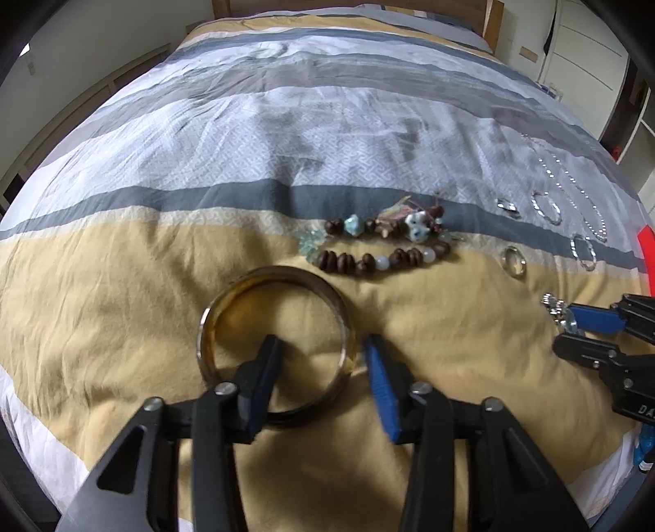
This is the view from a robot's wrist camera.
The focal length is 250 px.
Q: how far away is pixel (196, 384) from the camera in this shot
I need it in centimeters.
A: 9 cm.
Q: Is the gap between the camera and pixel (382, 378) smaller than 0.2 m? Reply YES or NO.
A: YES.
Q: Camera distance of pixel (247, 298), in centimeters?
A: 12 cm.
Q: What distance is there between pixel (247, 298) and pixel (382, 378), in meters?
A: 0.07 m.
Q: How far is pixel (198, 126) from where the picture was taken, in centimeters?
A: 19 cm.
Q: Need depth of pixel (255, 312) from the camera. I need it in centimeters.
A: 11 cm.
